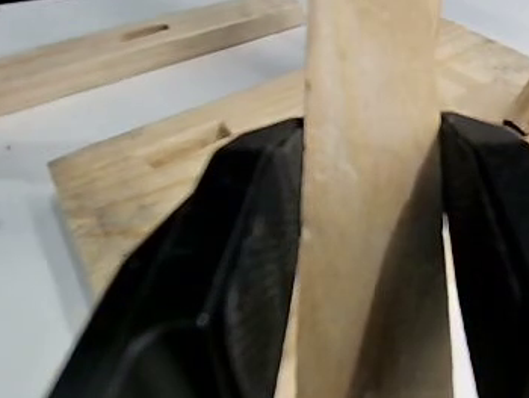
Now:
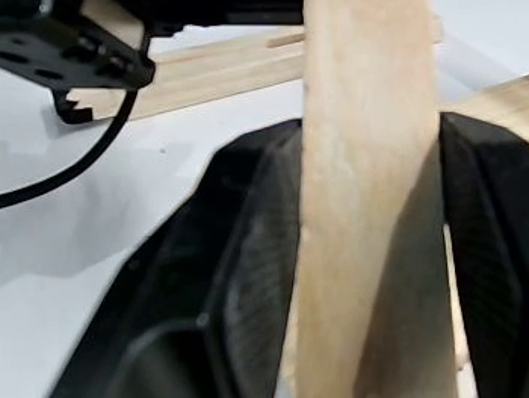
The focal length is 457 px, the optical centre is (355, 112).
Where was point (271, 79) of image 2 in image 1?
[128, 71]
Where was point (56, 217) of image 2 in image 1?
out of view
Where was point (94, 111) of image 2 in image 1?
out of view
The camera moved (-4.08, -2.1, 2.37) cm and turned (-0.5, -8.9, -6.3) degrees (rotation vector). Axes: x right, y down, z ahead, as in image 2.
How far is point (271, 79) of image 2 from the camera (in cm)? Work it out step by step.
Same point in image 1: (128, 71)
Lens distortion: small
With the camera's turn undone = (128, 71) rotated by (0.5, 8.9, 6.3) degrees = (216, 50)
Disparity in x = 216 − 271 = -55 px
Pixels from centre = 216 − 355 = -139 px
Depth = (focal length × move right − pixels from centre × move ahead) ÷ disparity = (457 × (-4.08) − (-139) × 2.37) ÷ (-55) = (-1864.56 − (-329.43)) ÷ (-55) = -1535.13 ÷ (-55) = 27.9 cm
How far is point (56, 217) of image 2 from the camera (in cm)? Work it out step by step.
Same point in image 1: out of view, so can't triangulate
Estimated depth ≈ 20.2 cm
